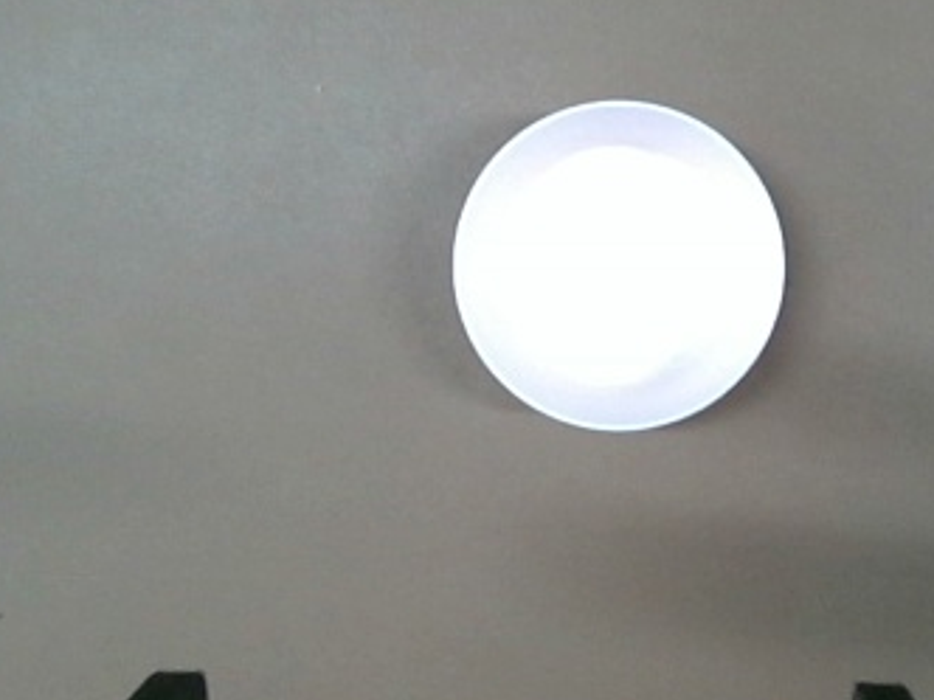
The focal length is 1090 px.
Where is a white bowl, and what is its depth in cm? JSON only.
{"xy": [620, 248], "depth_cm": 43.3}
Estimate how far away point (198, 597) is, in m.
0.449
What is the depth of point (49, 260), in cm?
44.0
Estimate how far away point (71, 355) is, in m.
0.443
